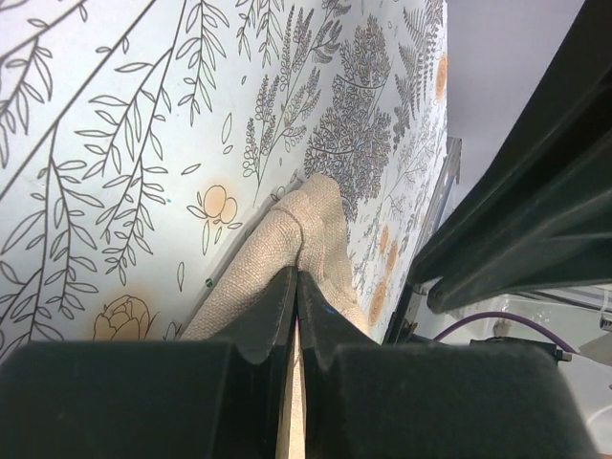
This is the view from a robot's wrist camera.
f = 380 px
lens-to-spot at 560,204 distance (meters): 0.102
depth to the spot at 189,169 (meters): 0.102
estimated depth of the spot at 372,432 (meters): 0.029
real distance the spot at 228,79 to the spot at 560,204 (meters): 0.099
